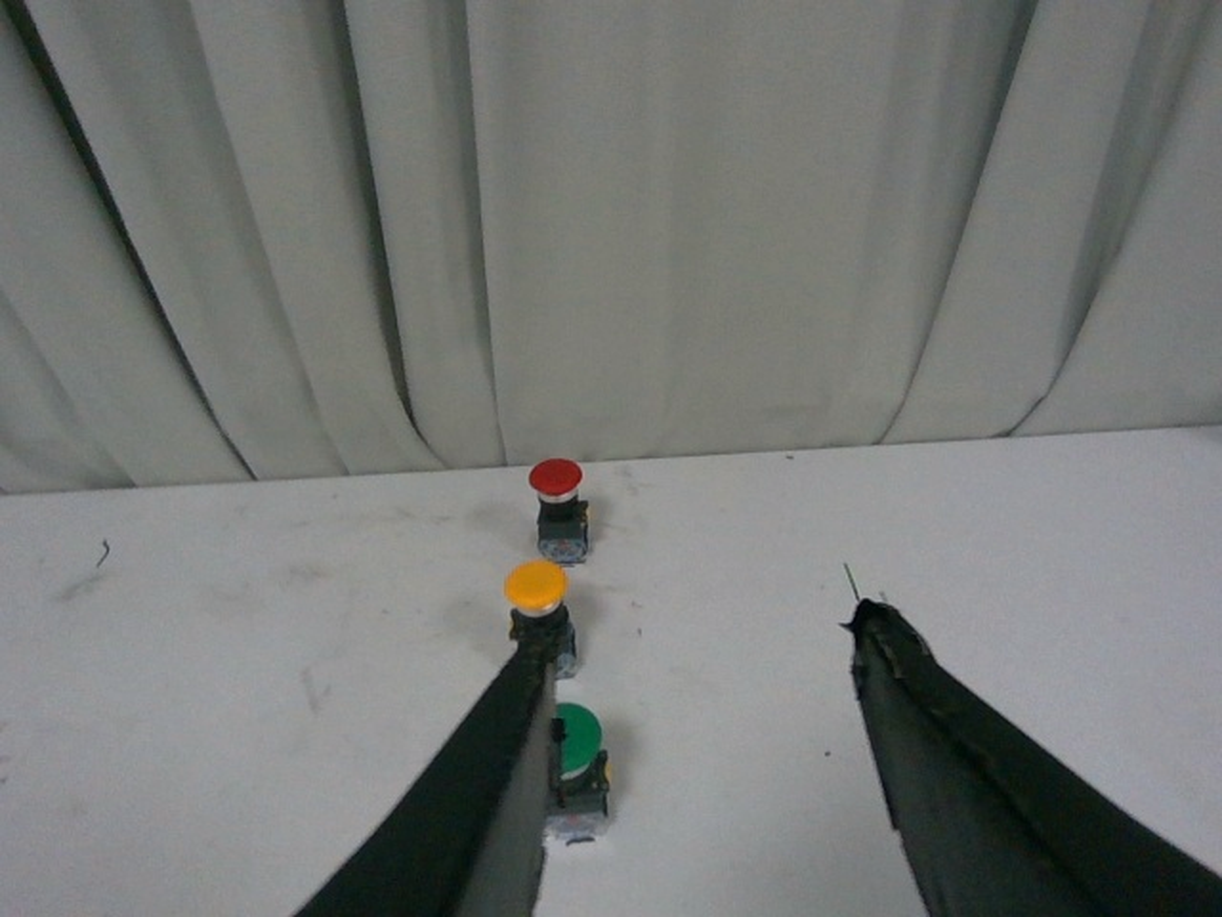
[request] Tell me how wide the yellow cap is.
[reply] 3.7 cm
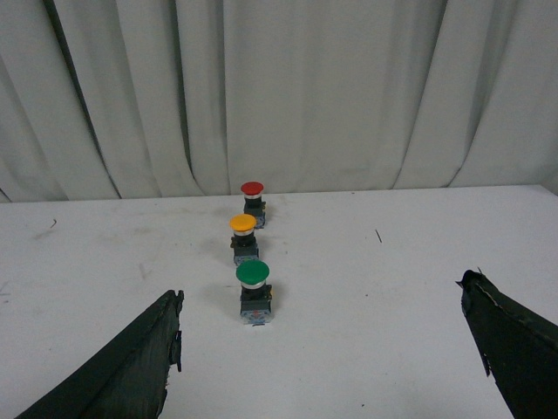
[request] Tell me how wide the green button at (x=253, y=272) is.
[reply] 3.7 cm
